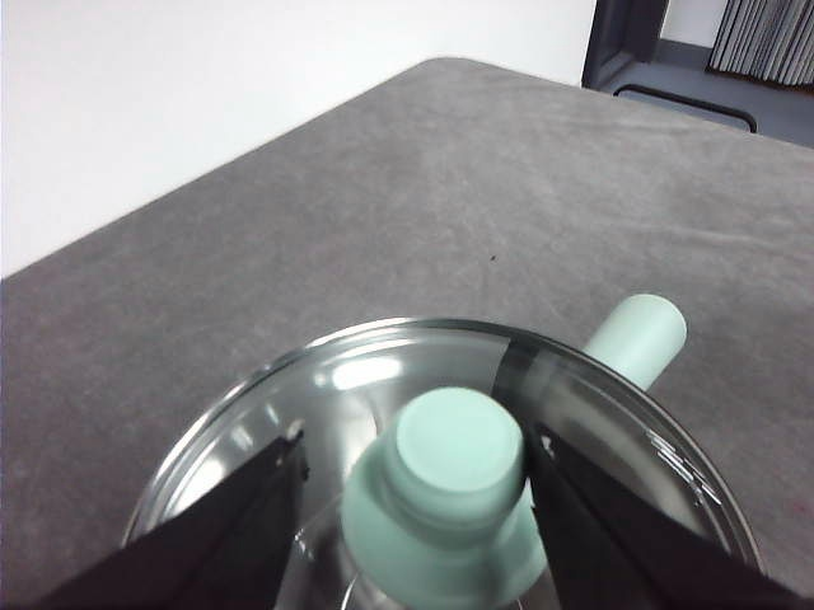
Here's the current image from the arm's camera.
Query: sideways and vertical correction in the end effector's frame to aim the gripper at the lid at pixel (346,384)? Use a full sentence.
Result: To center the lid at pixel (346,384) on the tool axis, the gripper moves 2.5cm to the left and 2.3cm down.
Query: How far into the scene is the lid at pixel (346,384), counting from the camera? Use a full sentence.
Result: The lid at pixel (346,384) is at a depth of 19.6cm.
